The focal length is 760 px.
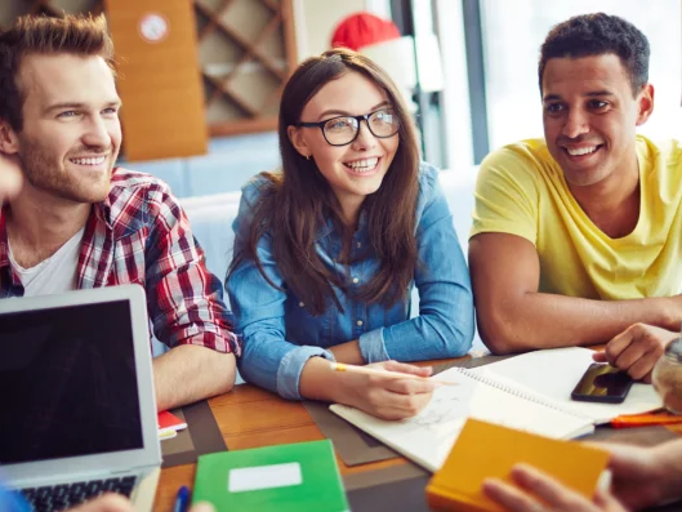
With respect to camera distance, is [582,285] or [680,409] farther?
[582,285]

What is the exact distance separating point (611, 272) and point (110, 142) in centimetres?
82

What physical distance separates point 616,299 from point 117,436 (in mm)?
802

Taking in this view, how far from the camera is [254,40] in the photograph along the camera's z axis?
392 centimetres

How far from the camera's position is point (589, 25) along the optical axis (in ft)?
3.96

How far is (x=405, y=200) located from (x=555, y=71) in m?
0.32

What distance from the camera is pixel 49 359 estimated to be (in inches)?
29.2

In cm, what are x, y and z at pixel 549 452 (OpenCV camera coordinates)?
(17, 16, 62)

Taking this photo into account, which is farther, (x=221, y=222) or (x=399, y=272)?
(x=221, y=222)

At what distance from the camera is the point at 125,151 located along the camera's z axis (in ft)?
11.9

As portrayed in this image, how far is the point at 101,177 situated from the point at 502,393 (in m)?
0.65

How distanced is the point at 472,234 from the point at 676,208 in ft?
1.07

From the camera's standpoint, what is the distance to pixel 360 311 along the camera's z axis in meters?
1.20

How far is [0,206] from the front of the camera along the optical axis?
115 cm

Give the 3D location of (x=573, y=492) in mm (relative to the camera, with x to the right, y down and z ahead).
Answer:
(172, 175, 567)

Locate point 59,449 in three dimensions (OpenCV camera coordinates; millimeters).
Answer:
(-274, 188, 739)

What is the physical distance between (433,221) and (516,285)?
0.17 meters

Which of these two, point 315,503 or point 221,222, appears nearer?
point 315,503

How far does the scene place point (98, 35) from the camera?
115 cm

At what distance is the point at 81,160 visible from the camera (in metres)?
1.12

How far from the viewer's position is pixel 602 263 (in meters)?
1.23

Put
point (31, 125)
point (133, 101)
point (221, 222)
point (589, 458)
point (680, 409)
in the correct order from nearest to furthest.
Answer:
point (589, 458) < point (680, 409) < point (31, 125) < point (221, 222) < point (133, 101)

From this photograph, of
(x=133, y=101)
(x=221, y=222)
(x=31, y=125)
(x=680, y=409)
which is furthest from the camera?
(x=133, y=101)
